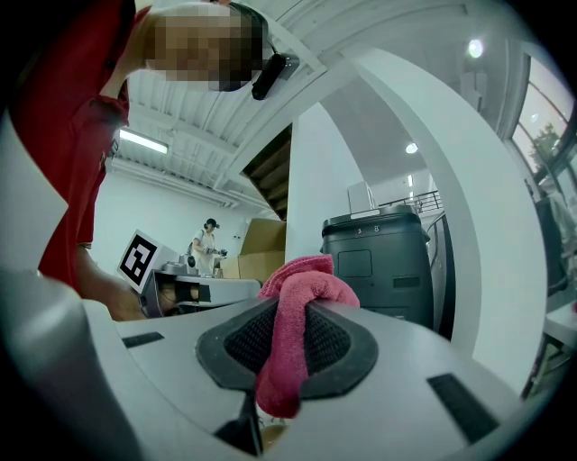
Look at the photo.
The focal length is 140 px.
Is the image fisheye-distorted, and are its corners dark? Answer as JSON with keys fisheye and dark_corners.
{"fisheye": true, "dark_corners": true}
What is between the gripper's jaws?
A pinkish-red cloth
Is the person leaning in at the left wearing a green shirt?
No, the person at the left is wearing a red shirt.
i need the depth for pixel (x=253, y=324)
about 7.3 cm
